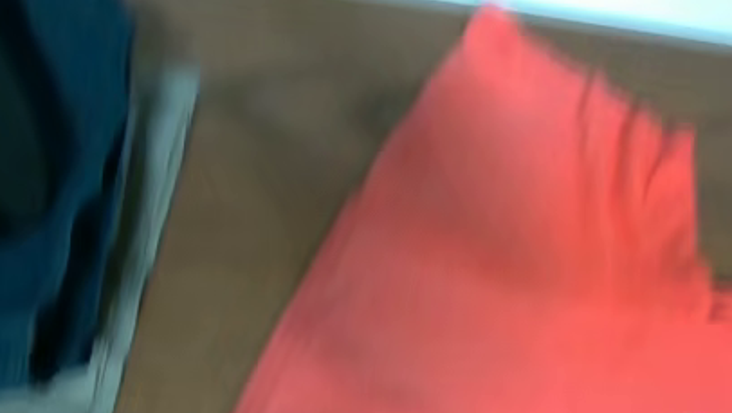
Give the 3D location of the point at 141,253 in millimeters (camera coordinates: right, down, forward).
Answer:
(-119, 26, 328)

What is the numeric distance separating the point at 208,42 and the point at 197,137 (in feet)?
0.23

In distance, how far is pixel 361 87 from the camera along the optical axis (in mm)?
390

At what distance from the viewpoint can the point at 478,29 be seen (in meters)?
0.42

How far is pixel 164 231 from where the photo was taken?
33.8cm

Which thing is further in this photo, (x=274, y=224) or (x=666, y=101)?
(x=666, y=101)

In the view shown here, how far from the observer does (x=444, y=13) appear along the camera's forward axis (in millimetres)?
421

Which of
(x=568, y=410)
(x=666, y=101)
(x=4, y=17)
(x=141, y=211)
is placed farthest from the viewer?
(x=666, y=101)

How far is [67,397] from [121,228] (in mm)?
91

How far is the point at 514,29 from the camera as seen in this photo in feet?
1.39

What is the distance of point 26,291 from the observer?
286 millimetres

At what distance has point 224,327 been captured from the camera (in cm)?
31.9

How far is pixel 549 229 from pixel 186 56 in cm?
25.1

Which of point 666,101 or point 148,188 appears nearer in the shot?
point 148,188

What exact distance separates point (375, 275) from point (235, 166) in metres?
0.10

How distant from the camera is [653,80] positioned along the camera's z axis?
1.375ft

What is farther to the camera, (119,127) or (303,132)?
(303,132)

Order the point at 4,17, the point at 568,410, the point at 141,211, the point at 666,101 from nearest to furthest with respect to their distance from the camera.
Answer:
the point at 568,410
the point at 141,211
the point at 4,17
the point at 666,101

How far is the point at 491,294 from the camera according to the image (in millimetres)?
339

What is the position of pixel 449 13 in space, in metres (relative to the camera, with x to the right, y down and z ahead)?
(0.061, -0.137, 0.422)

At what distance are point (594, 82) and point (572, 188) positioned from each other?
0.09m

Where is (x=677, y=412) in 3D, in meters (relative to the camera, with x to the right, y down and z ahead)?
(0.183, 0.121, 0.318)

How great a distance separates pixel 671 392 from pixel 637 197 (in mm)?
128
